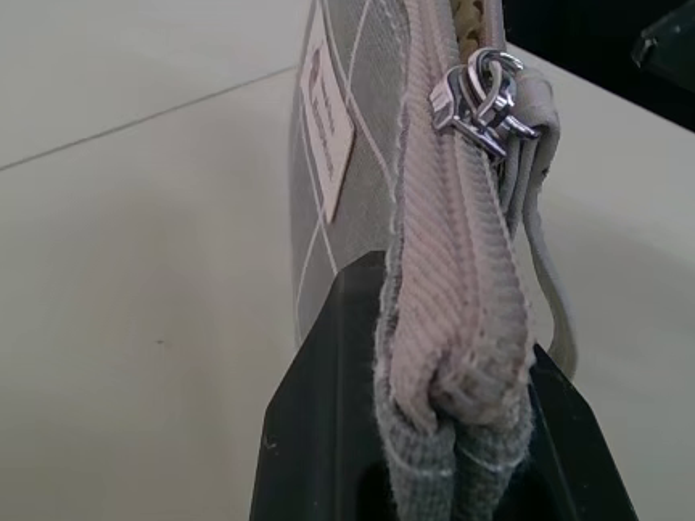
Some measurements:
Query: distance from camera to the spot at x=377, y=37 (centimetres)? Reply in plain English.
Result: In this image, the depth of the spot at x=377, y=37 is roughly 11.9 centimetres.
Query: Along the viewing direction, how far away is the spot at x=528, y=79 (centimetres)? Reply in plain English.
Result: In this image, the depth of the spot at x=528, y=79 is roughly 7.3 centimetres.
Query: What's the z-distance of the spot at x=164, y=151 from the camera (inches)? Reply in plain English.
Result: The spot at x=164, y=151 sits 11.4 inches from the camera.
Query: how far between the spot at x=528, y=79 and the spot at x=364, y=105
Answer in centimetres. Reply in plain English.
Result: The estimated distance from the spot at x=364, y=105 to the spot at x=528, y=79 is 5.7 centimetres.
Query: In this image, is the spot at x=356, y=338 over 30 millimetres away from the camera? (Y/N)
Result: Y
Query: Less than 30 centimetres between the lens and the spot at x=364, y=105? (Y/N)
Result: Y
